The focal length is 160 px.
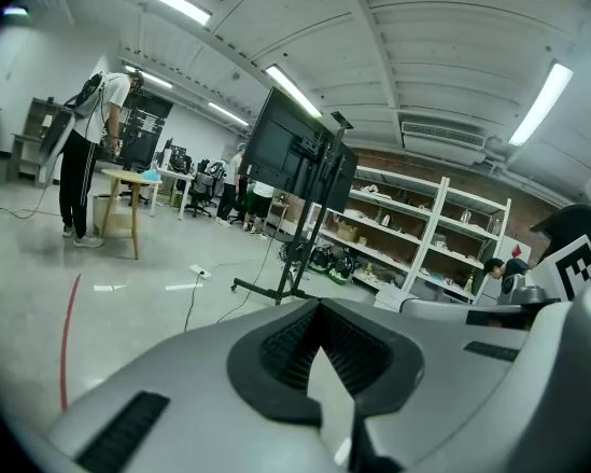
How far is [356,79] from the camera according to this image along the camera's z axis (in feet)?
5.194

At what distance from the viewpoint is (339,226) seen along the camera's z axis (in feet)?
8.783

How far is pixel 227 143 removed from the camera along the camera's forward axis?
495.8 centimetres

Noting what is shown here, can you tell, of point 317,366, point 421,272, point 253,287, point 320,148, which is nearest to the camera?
point 317,366

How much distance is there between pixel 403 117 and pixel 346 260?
2517 mm

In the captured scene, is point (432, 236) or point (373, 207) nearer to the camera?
point (432, 236)

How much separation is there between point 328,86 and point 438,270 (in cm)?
360.3

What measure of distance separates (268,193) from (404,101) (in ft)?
9.216

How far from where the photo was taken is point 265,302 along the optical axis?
147.3 centimetres

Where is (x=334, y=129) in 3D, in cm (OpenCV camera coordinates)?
(88.7, -255.5, 334.8)

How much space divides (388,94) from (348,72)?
2.109ft

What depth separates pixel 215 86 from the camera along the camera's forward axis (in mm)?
2762

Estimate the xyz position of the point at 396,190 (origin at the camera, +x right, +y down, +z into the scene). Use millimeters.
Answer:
(1865, -843, 2590)

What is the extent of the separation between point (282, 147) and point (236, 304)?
1.303m

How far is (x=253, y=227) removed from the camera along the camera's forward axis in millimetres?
3338

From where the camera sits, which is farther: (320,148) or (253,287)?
(253,287)

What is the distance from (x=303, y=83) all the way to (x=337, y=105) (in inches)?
29.50

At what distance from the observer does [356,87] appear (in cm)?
176.3

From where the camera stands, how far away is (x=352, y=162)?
1615mm

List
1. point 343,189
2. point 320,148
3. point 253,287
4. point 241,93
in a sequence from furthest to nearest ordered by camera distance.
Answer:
point 241,93 → point 343,189 → point 253,287 → point 320,148

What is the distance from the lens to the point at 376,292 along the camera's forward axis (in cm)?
240.0

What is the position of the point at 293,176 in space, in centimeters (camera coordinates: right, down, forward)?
(-2.3, -47.8, 123.9)

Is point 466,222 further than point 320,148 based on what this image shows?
Yes
